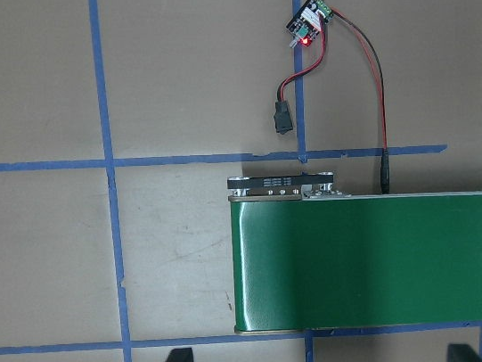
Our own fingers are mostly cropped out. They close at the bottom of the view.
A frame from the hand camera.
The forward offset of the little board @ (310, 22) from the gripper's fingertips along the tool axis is 355 mm.
